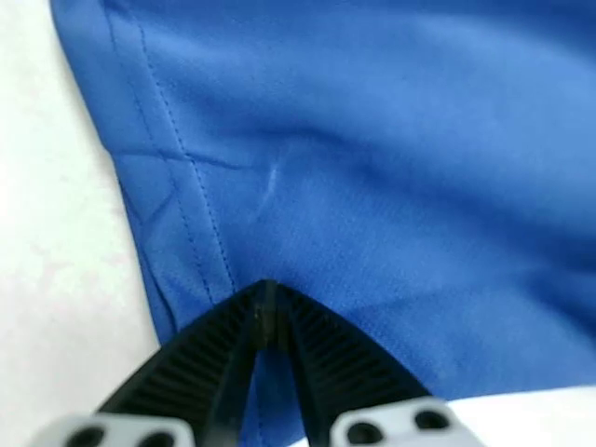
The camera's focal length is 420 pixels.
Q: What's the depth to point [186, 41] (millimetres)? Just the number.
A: 126
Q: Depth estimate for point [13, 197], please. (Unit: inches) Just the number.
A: 5.4
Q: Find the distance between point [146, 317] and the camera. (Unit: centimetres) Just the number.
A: 13.6
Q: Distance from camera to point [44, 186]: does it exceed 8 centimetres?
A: yes
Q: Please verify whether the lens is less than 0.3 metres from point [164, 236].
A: yes
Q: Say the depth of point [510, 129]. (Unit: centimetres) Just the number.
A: 12.4
